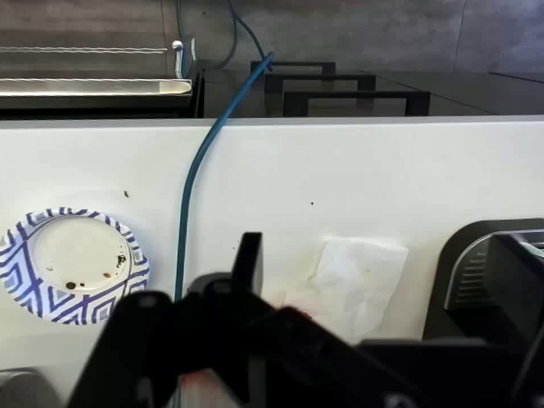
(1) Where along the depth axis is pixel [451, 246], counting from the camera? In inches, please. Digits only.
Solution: 22
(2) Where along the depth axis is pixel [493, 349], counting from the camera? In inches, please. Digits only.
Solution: 4
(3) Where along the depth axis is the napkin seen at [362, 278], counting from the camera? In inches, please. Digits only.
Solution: 22
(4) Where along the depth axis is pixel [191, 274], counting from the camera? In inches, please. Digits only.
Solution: 21
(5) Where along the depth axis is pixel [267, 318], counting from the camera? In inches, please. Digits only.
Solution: 4
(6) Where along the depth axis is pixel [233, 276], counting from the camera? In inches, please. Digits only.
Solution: 5
